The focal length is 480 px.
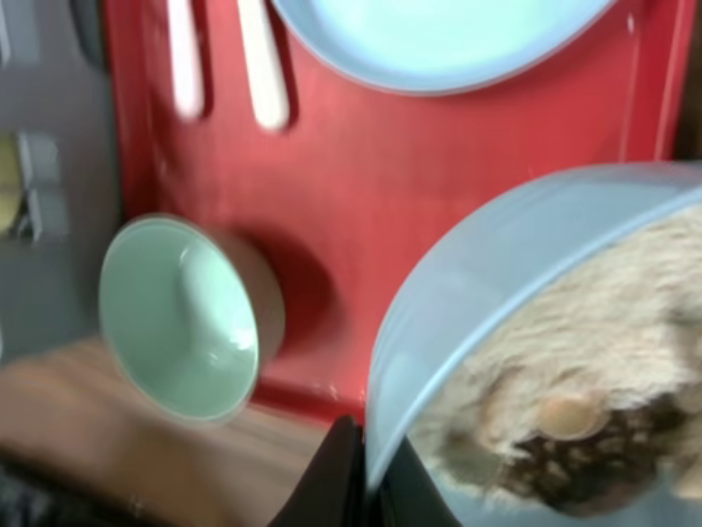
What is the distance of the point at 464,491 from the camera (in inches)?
4.41

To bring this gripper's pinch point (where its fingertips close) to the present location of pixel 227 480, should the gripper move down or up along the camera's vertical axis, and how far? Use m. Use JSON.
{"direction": "down", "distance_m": 0.125}

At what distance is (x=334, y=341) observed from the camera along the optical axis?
0.921 ft

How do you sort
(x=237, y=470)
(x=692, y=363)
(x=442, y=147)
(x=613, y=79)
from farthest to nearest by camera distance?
(x=237, y=470), (x=442, y=147), (x=613, y=79), (x=692, y=363)

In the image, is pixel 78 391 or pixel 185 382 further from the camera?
pixel 78 391

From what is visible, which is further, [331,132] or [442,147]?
[331,132]

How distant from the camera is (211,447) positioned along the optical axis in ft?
1.150

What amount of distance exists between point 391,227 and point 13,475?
1.470 feet

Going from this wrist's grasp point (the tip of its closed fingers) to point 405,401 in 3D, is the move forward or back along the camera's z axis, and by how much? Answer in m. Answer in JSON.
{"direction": "back", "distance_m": 0.023}

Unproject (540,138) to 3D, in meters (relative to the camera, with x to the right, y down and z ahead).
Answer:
(0.086, -0.056, 0.210)

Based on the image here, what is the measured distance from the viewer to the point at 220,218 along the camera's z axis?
0.977ft

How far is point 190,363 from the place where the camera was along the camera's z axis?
0.308 metres

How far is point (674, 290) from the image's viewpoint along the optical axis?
0.100m

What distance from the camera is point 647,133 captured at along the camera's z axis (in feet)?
0.614

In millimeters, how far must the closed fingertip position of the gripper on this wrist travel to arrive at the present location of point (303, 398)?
208

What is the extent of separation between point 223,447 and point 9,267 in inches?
7.16

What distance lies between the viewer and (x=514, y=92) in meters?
0.211

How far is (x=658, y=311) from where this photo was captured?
0.102 m

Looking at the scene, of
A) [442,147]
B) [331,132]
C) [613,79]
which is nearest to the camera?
[613,79]

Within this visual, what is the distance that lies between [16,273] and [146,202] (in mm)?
86

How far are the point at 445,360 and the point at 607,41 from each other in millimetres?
188

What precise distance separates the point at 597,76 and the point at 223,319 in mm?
248

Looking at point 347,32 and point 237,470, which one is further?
point 237,470

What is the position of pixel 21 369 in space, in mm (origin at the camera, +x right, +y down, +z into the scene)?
(-299, 96, 436)

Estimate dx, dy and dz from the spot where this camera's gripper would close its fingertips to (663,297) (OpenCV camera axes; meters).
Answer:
(0.065, -0.027, 0.006)

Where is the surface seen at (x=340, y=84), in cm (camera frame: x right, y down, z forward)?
(-0.5, -9.3, 24.6)
